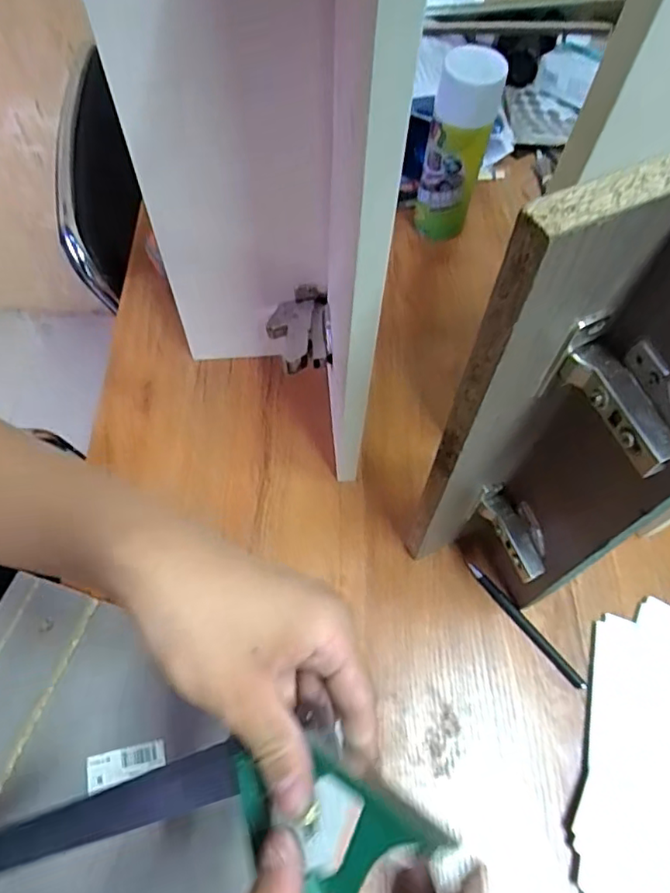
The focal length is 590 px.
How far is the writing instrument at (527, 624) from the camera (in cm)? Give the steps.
Edge pixels: (468, 562), (583, 690)
Actual size ~ 15.4 cm
Size in pixels = sqrt((583 - 468)**2 + (690 - 562)**2) = 172 px
Distance from the camera = focal length * actual size / size in pixels = 590 * 15.4 / 172 = 52.8 cm
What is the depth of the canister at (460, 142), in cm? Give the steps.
Edge pixels: (480, 45), (435, 240)
Actual size ~ 23.3 cm
Size in pixels = sqrt((480 - 435)**2 + (240 - 45)**2) = 200 px
Distance from the camera = focal length * actual size / size in pixels = 590 * 23.3 / 200 = 68.7 cm
